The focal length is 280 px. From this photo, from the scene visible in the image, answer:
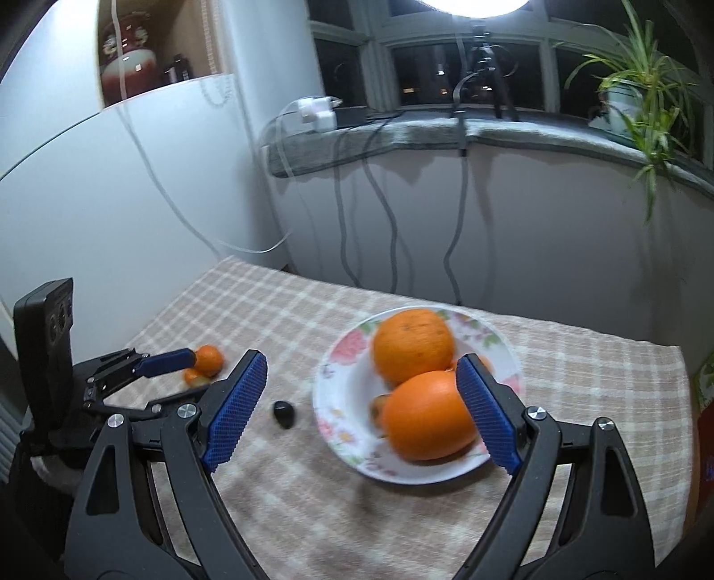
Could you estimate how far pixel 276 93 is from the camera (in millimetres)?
544

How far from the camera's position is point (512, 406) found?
74 millimetres

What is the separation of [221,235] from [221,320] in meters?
0.242

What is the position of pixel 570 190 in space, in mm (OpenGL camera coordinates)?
(313, 136, -300)

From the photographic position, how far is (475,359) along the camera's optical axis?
104 mm

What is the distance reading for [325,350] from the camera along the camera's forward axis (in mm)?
301

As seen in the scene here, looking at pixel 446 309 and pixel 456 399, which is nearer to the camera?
pixel 456 399

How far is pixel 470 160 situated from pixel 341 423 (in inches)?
15.19

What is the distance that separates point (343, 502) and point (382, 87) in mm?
1290

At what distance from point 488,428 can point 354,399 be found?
6.72 inches

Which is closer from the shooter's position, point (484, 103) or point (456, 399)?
point (456, 399)

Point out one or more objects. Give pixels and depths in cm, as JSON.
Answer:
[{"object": "plate", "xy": [339, 428], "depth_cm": 19.5}]

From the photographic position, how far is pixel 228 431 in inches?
2.84

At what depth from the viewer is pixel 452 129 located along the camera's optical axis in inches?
13.54

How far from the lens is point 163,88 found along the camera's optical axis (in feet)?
1.030

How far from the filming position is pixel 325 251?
640mm

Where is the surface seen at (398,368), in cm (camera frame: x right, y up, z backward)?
(3.1, -6.8, -20.8)

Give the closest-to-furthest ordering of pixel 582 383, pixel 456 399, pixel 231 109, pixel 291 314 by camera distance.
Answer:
pixel 456 399 → pixel 582 383 → pixel 291 314 → pixel 231 109
